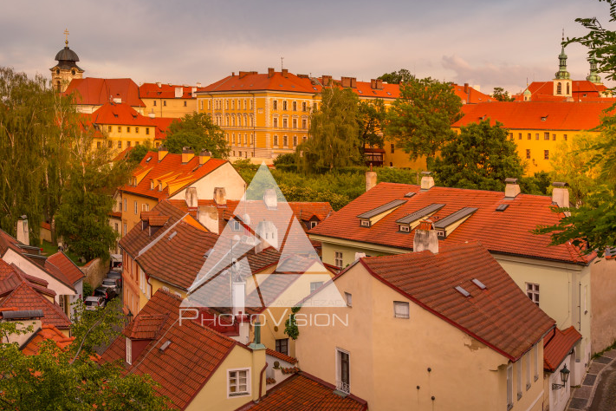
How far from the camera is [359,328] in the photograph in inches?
784

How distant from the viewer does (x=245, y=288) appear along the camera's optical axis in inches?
966

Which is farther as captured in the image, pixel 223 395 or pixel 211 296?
pixel 211 296

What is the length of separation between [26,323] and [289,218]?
21267 mm

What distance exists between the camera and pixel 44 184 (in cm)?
4587

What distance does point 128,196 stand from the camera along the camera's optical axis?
59421 mm

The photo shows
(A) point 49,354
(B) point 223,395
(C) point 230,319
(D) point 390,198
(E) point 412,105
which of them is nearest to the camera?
(A) point 49,354

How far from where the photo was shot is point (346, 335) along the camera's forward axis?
20.4 m

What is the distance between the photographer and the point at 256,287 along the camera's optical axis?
2529 centimetres

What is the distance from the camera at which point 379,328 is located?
1945 cm

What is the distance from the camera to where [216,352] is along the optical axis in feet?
62.9

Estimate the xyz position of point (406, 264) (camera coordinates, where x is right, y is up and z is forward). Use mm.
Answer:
(2817, -1708, 20640)

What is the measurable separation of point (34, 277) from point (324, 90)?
46586 millimetres

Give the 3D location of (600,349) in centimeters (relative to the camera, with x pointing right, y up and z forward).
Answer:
(1333, -660, 3322)

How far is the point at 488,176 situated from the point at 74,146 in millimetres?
30771

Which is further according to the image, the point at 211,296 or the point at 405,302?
the point at 211,296

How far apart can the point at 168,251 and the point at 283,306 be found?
10870mm

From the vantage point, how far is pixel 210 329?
20.5m

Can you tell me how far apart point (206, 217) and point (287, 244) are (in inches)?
168

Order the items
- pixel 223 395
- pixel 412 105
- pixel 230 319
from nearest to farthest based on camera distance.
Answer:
pixel 223 395 < pixel 230 319 < pixel 412 105

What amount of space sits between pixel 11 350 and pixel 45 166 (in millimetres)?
35624

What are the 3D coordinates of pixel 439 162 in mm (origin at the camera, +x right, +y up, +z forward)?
(10586, 3427, 58823)

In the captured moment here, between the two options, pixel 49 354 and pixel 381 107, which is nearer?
pixel 49 354
